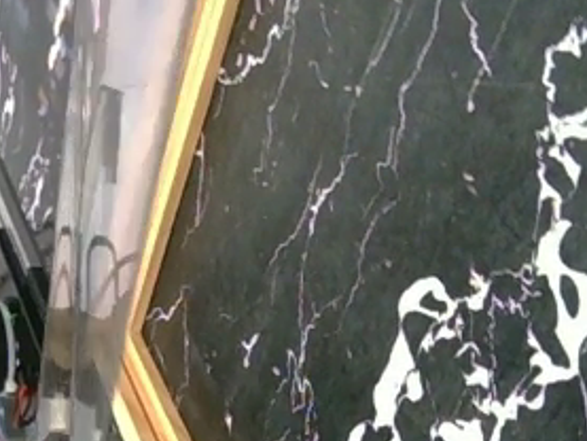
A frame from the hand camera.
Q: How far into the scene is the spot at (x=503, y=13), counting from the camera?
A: Roughly 0.240 m.
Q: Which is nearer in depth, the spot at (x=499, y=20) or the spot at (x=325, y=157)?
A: The spot at (x=499, y=20).
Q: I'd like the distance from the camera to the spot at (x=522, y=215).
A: Roughly 0.232 m.
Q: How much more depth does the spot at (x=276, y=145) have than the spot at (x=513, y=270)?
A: Roughly 0.091 m.
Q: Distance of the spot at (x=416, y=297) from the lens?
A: Roughly 0.263 m.
